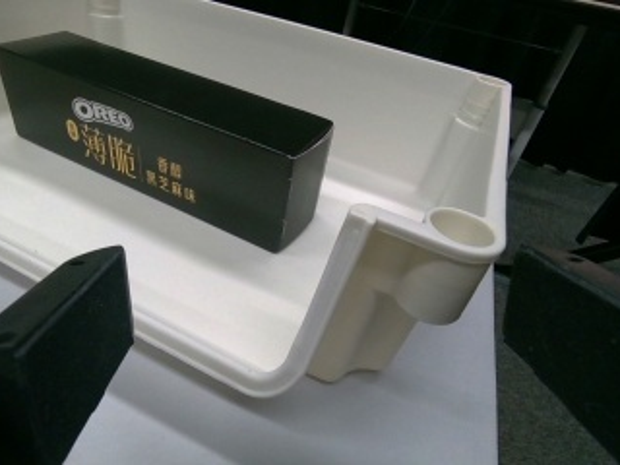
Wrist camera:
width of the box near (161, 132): 6.9 cm
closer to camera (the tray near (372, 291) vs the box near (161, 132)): the tray
